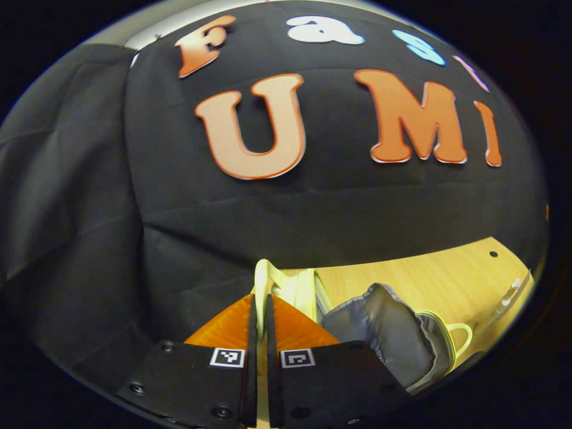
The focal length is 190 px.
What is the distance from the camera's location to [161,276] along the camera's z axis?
1.870ft

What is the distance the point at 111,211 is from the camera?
0.451 metres

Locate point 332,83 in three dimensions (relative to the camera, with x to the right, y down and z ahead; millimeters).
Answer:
(134, -385, 376)

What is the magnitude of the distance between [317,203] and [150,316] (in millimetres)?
737

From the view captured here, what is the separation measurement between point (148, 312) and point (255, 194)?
62.2 cm

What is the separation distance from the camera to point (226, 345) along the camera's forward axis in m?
0.067

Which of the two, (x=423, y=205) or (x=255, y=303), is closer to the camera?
(x=255, y=303)

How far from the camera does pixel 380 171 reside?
48.8 centimetres

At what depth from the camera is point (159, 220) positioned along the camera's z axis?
59.7 centimetres

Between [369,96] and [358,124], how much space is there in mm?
104

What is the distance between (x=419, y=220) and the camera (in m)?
0.549

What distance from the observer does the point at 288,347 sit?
0.229ft

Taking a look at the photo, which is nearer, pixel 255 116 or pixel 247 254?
pixel 255 116

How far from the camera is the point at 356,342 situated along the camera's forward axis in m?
0.064

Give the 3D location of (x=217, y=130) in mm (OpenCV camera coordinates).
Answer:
(-184, -270, 464)

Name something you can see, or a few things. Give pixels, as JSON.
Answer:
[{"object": "lid handle", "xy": [263, 275]}]

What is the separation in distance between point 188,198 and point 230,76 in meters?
0.469
